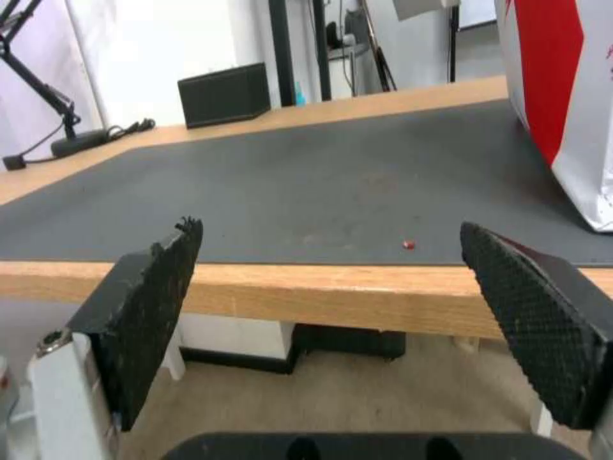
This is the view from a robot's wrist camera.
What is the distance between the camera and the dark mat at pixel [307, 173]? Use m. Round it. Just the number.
0.40
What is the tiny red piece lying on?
It is lying on the dark grey surface of the table.
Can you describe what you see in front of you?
I see a wooden-edged table with a dark grey surface, and a red and white bag-like object stands at its right side. A black box-shaped object and a black jointed arm are towards the back left. My two dark, textured gripper fingers are in the foreground, with a brown floor visible below the table.
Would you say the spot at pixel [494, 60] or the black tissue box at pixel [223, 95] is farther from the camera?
spot at pixel [494, 60]
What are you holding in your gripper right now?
Nothing, the gripper is empty.
